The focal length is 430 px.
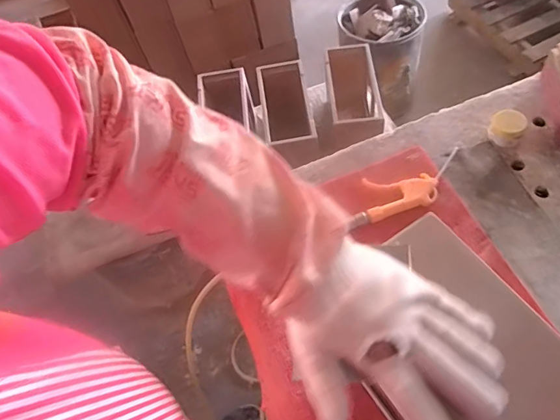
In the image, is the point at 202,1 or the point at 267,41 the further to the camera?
the point at 267,41

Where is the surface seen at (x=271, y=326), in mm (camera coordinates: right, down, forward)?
(-12, 176, 654)

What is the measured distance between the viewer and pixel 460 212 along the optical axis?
0.688 m

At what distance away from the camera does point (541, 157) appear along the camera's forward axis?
73.3cm

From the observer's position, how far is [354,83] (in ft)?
3.912

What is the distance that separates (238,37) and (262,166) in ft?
4.102

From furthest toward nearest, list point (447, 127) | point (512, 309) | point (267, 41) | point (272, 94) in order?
point (267, 41)
point (272, 94)
point (447, 127)
point (512, 309)

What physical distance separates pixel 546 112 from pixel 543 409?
65.3 centimetres

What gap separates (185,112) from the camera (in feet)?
1.033

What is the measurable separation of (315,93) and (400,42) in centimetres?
39.6

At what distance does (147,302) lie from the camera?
1378 millimetres

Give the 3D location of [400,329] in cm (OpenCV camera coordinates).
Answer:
(9.0, 9.0, 31.6)

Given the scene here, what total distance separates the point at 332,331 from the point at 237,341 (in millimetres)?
1135

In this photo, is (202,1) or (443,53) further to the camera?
(443,53)

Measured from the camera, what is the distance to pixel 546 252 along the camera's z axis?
63.8 centimetres

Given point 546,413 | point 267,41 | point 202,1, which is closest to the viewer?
point 546,413

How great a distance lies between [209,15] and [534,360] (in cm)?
133.3

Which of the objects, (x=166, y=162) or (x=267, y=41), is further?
(x=267, y=41)

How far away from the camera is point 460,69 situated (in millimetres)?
1830

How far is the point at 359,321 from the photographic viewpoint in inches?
12.62

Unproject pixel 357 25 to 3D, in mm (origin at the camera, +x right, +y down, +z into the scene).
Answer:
(291, -693, 1604)

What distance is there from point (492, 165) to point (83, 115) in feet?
2.241

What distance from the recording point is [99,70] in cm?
28.4
